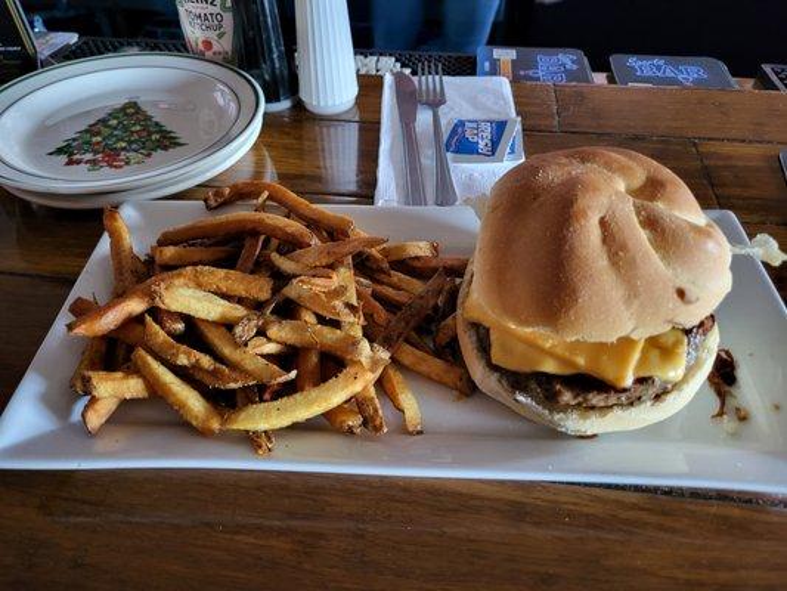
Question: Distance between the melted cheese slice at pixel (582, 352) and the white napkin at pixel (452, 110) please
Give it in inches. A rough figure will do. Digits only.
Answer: 11

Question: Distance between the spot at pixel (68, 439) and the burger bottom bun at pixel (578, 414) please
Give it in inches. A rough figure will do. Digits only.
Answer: 9

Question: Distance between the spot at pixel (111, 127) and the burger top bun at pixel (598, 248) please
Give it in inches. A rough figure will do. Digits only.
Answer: 14

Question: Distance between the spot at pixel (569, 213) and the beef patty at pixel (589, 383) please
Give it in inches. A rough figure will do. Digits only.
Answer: 3

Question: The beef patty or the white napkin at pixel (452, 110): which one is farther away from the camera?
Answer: white napkin

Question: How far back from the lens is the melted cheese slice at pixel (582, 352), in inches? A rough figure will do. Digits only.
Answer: 18

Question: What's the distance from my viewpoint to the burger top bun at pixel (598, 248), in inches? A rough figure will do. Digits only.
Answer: 18

